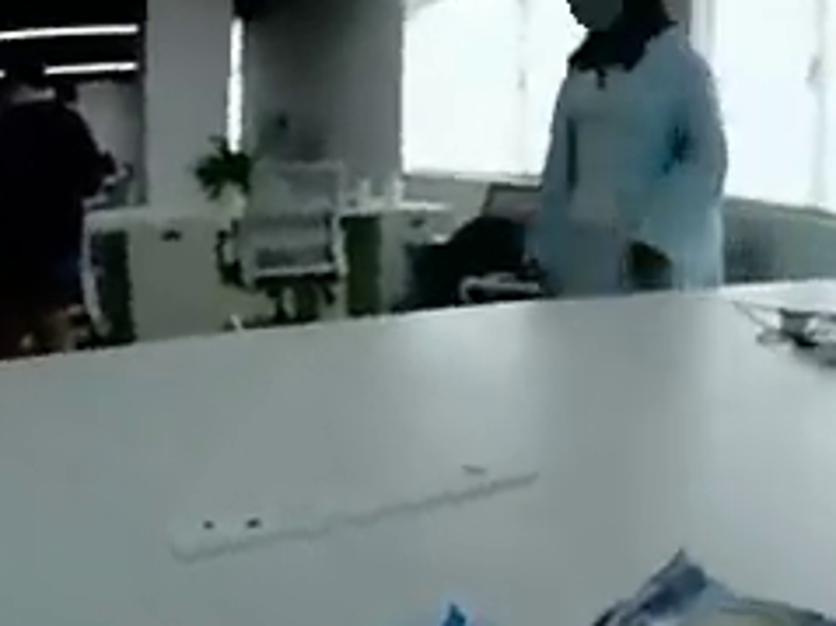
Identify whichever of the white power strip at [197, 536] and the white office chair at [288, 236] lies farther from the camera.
It would be the white office chair.
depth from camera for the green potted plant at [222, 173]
345.4 centimeters.
